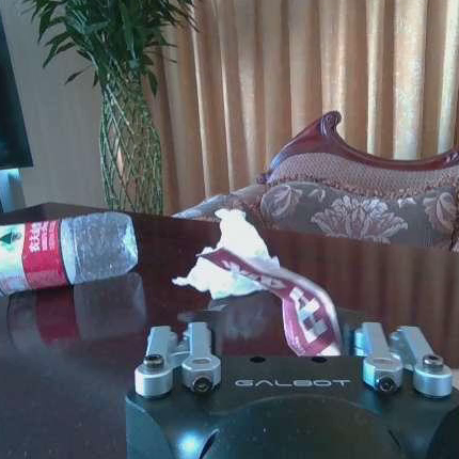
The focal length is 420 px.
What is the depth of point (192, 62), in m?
2.53
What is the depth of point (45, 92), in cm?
250.8
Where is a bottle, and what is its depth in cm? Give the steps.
Location: (2, 260)
Edge pixels: (21, 224), (32, 289)
Apparent size = sqrt((32 - 21)^2 + (289 - 224)^2) = 66 px
Actual size: about 5.8 cm
Distance = focal length * actual size / apparent size = 420 * 5.8 / 66 = 36.9 cm
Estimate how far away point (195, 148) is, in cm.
270.0
